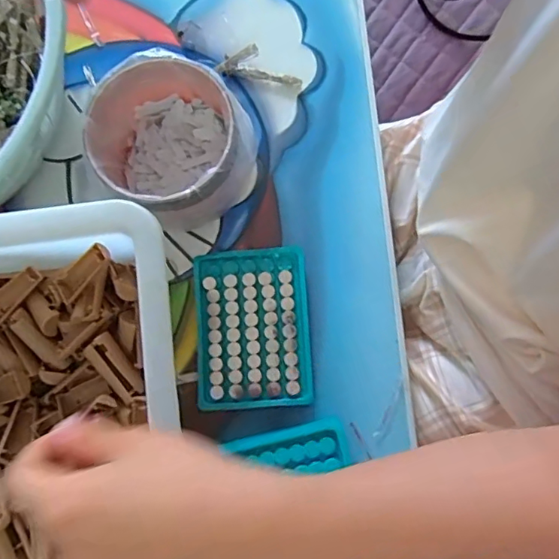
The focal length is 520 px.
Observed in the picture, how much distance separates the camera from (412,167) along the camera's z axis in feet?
1.575

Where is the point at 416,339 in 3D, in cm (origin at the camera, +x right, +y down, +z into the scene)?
(12.3, 5.3, 46.2)

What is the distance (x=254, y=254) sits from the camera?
444 millimetres

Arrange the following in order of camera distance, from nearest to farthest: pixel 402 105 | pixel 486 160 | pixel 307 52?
pixel 486 160, pixel 307 52, pixel 402 105

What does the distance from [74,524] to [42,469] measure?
0.037m

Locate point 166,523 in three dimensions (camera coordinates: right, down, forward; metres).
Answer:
(-0.044, 0.096, 0.203)

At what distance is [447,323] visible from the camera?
1.380ft

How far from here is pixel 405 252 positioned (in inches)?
18.95

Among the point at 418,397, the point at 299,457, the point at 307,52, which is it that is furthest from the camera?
the point at 307,52

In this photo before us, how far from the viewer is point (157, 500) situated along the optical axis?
0.206m

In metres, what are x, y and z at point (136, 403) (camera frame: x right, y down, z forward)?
(-0.099, 0.086, 0.357)

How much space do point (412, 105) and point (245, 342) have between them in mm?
323

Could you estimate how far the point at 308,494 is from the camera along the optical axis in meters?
0.219

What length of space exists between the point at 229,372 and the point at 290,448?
3.24 inches

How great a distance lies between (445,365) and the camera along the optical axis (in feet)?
1.419

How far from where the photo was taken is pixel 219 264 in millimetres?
444

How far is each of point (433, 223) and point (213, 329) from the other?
7.77 inches

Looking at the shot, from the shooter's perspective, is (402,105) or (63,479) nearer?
(63,479)

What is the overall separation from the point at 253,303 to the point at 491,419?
0.685 feet

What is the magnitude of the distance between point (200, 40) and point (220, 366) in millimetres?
300

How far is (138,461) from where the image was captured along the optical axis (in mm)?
224

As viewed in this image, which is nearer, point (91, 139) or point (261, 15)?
point (91, 139)

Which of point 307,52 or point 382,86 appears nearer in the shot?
point 307,52
